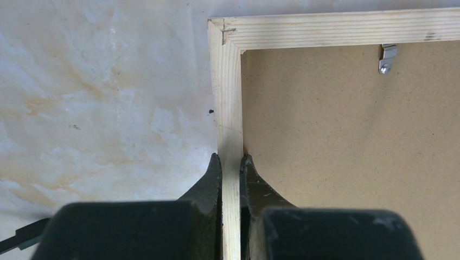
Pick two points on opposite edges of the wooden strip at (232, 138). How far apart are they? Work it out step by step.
Real size ≈ 1.5 cm
Edge pixels: (217, 140), (242, 138)
Size in the image = √((242 - 217)² + (140 - 138)²) = 25 px
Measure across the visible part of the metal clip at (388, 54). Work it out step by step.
Real size ≈ 1.7 cm
Edge pixels: (385, 74), (390, 43)
Size in the image = √((390 - 385)² + (74 - 43)²) = 31 px
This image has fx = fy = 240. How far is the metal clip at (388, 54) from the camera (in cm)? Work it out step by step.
Depth = focal length · real size / size in the image = 240 · 1.7 / 31 = 13.2 cm
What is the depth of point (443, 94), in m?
0.144
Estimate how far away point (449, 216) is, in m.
0.189
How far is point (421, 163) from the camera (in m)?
0.166
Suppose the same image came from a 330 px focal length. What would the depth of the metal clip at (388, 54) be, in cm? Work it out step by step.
Depth = focal length · real size / size in the image = 330 · 1.7 / 31 = 18.1 cm
